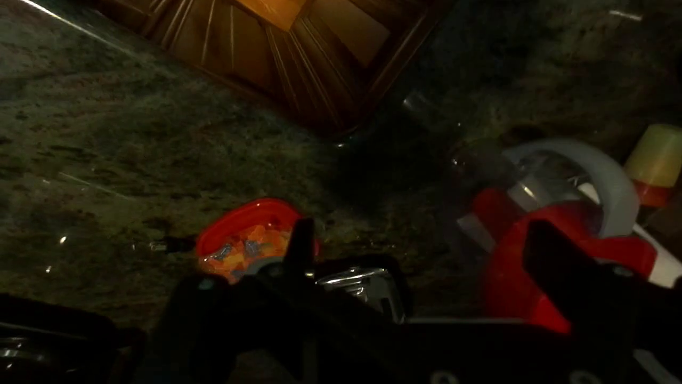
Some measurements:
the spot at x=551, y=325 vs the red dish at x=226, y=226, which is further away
The red dish at x=226, y=226.
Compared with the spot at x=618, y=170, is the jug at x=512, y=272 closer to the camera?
No.
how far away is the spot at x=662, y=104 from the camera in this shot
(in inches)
About 24.4 inches.
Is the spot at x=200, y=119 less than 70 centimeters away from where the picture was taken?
Yes.
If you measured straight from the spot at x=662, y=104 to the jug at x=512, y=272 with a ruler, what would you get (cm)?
About 43.5 centimeters.
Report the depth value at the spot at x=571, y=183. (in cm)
About 44.7 centimeters.
